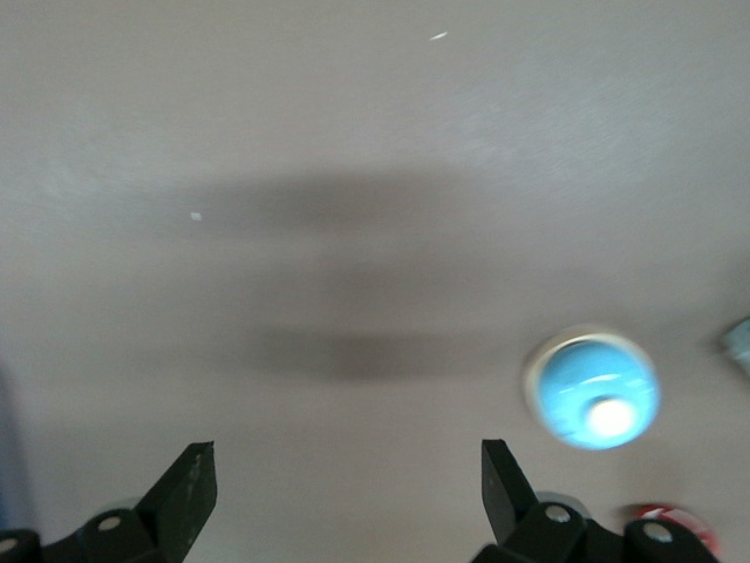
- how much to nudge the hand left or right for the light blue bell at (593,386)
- 119 mm to the right
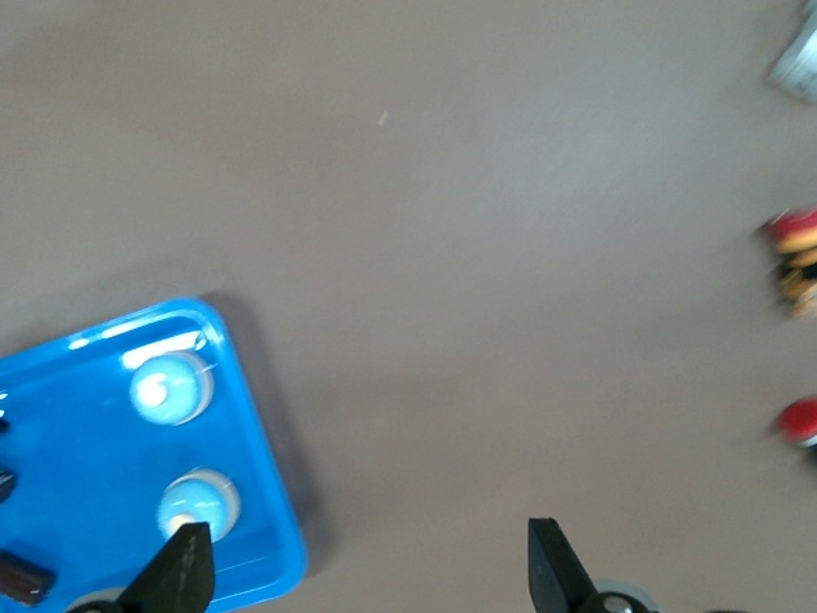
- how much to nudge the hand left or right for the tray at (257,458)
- 108 mm to the left
